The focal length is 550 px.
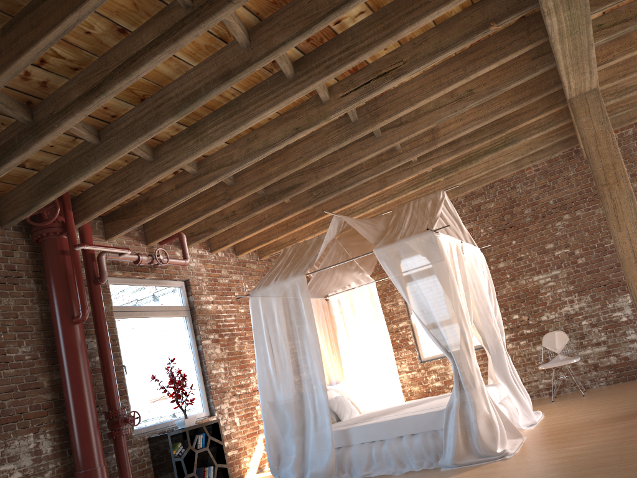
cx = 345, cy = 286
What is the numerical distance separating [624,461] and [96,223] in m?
5.62

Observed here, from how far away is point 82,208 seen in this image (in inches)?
218

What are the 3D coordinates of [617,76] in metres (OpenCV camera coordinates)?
(2.96, -2.30, 6.01)

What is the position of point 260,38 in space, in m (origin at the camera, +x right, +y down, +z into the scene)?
(-0.61, -1.74, 3.86)

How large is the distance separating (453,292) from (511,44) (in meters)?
2.24

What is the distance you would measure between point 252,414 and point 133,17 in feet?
17.7

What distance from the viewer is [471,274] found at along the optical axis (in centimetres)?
603

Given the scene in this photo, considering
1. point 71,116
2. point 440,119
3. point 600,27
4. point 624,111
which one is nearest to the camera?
point 71,116

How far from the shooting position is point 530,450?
4747 millimetres

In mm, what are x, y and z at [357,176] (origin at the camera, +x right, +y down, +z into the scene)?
(136, -1355, 6762)

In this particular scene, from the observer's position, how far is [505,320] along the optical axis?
27.0 ft

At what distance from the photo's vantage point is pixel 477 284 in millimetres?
6074

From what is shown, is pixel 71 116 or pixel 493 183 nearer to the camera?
pixel 71 116

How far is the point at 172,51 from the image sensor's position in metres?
3.50

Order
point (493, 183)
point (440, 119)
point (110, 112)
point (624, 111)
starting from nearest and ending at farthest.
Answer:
1. point (110, 112)
2. point (440, 119)
3. point (624, 111)
4. point (493, 183)

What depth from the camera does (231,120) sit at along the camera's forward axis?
4704 mm

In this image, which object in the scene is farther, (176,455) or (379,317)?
(379,317)

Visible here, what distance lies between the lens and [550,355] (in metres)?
7.76

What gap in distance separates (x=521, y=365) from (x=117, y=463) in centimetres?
559

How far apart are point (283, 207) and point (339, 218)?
1544 millimetres

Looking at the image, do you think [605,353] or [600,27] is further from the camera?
[605,353]

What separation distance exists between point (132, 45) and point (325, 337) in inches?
180

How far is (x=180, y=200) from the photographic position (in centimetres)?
573
